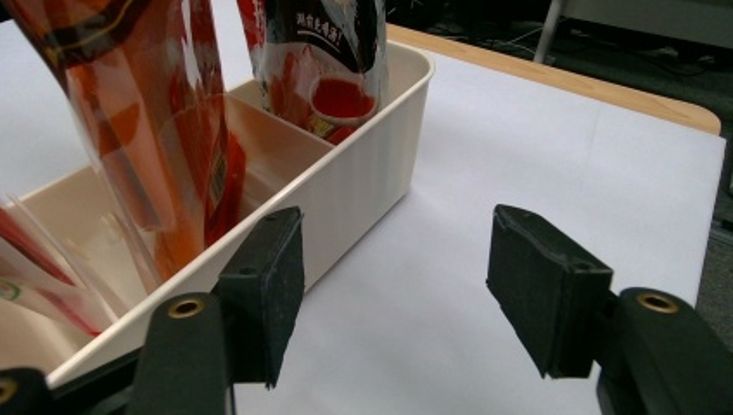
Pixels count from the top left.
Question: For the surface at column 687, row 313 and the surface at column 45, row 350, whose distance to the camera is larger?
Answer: The surface at column 45, row 350 is further away.

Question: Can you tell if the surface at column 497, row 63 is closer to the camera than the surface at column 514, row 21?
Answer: Yes

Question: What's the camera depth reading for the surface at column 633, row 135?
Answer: Roughly 30.6 cm.

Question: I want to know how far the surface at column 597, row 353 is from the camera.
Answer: It's 7.0 cm away.

